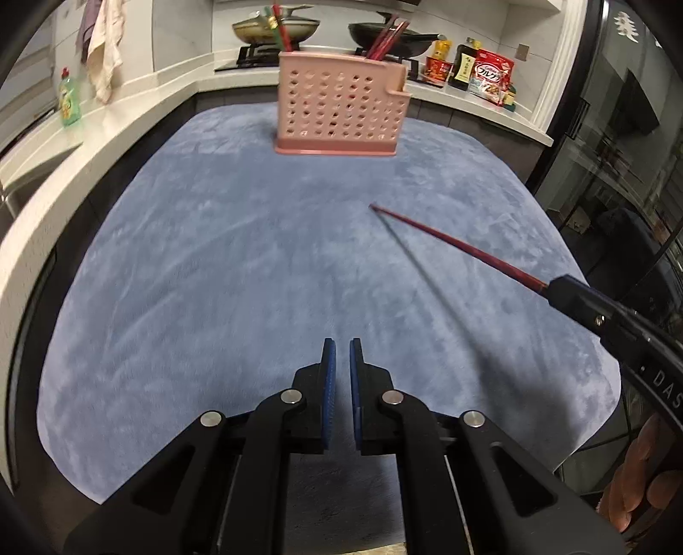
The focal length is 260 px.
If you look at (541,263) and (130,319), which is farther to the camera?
(541,263)

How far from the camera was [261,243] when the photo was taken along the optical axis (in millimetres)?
225

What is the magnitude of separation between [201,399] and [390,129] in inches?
15.35

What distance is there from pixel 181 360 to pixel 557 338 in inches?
13.85

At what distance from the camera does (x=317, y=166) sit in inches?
12.51

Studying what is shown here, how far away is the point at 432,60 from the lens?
2.708 ft

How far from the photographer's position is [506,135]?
744 millimetres

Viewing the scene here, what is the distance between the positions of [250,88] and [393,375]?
0.77 meters

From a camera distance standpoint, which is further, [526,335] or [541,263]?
[541,263]

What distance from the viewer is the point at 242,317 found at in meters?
0.18

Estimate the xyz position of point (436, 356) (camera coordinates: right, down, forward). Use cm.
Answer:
(7.1, 6.0, 18.5)

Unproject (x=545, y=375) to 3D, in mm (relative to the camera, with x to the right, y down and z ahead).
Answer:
(195, 94, 182)

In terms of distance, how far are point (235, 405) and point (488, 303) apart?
0.754ft

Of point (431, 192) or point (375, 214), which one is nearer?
point (375, 214)

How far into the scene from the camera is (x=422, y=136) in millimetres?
458

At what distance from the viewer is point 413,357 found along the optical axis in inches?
7.17

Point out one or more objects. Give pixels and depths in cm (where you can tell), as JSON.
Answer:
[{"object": "blue cloth", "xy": [214, 256], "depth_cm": 20.8}, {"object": "pink perforated utensil holder", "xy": [342, 107], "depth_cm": 29.0}, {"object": "white counter", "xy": [51, 179]}]

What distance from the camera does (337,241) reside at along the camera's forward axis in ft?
0.78
